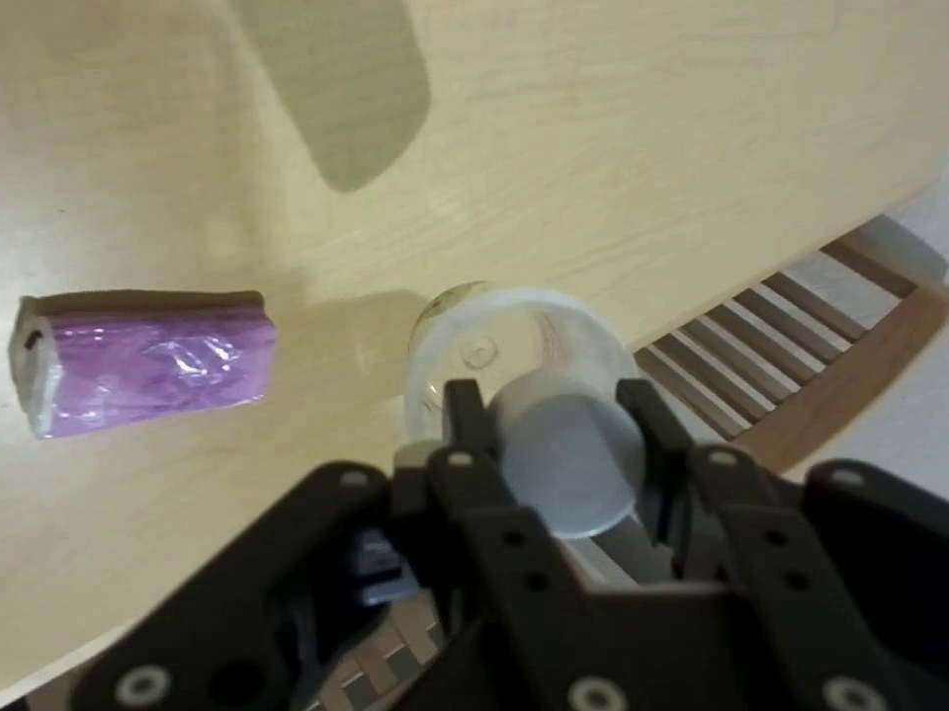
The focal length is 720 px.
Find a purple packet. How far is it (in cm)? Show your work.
Location: (112, 368)
Opposite edges: (14, 378), (271, 361)
Size in the image = √((271 − 14)² + (378 − 361)²) = 258 px
Real size ≈ 11.9 cm
Distance from the camera = focal length × real size ÷ size in the image = 720 × 11.9 ÷ 258 = 33.2 cm
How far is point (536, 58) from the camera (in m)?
0.41
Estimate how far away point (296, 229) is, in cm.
37.8
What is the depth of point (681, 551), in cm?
13.2
